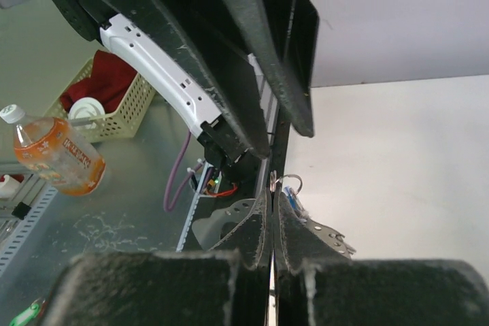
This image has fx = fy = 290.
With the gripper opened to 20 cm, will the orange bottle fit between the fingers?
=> yes
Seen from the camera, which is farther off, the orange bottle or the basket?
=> Probably the basket.
